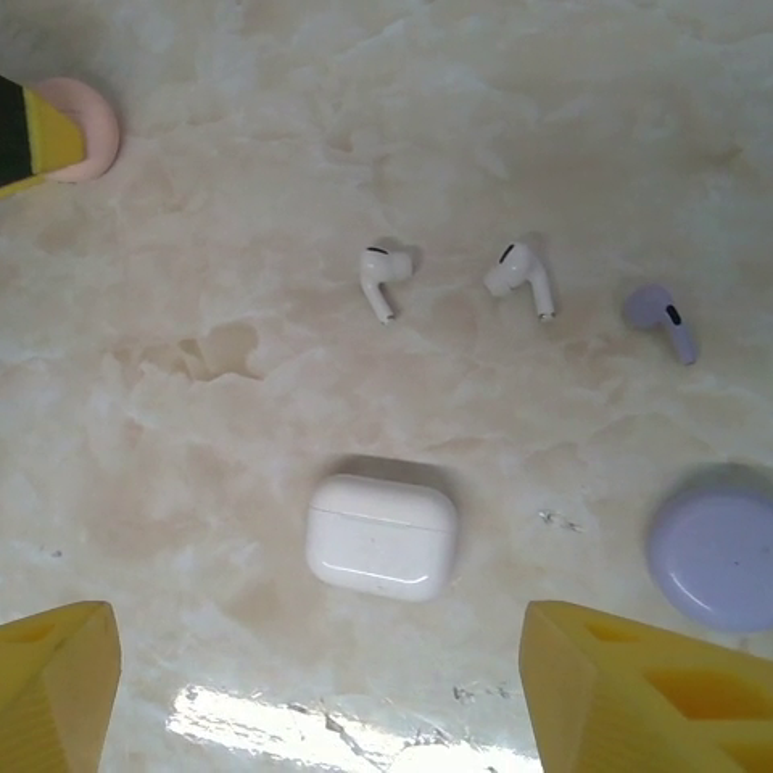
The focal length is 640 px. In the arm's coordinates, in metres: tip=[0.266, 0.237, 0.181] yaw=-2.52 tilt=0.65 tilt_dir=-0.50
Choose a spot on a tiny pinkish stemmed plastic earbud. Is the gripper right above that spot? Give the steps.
Tiny pinkish stemmed plastic earbud: at (649, 306)
Where the gripper would land: (445, 536)
Offset right in the picture ≈ 0.076 m
Offset up in the picture ≈ 0.084 m
Picture right, in the arm's axes = (cos(yaw), sin(yaw)) = (cos(-2.52), sin(-2.52)) = (-0.813, -0.582)
Picture up, in the arm's axes = (-sin(yaw), cos(yaw)) = (0.582, -0.813)
Move = offset right × picture right + offset up × picture up = 0.076 × (-0.813, -0.582) + 0.084 × (0.582, -0.813) = (-0.013, -0.113) m
New position = tip + move = (0.266, 0.237) + (-0.013, -0.113) = (0.253, 0.124) m
Length of the move = √((-0.013)² + (-0.113)²) = 0.114 m
Lined up (within 0.02 m)? 0.114 ≥ 0.02, so no
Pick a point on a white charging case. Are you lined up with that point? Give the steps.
White charging case: at (382, 535)
Where the gripper would land: (445, 536)
Offset right in the picture ≈ -0.023 m
Offset up in the picture ≈ 0.000 m
Picture right, in the arm's axes = (cos(yaw), sin(yaw)) = (cos(-2.52), sin(-2.52)) = (-0.813, -0.582)
Picture up, in the arm's axes = (-sin(yaw), cos(yaw)) = (0.582, -0.813)
Move = offset right × picture right + offset up × picture up = -0.023 × (-0.813, -0.582) + 0.000 × (0.582, -0.813) = (0.019, 0.013) m
New position = tip + move = (0.266, 0.237) + (0.019, 0.013) = (0.285, 0.250) m
Length of the move = √(0.019² + 0.013²) = 0.023 m
Lined up (within 0.02 m)? 0.023 ≥ 0.02, so no
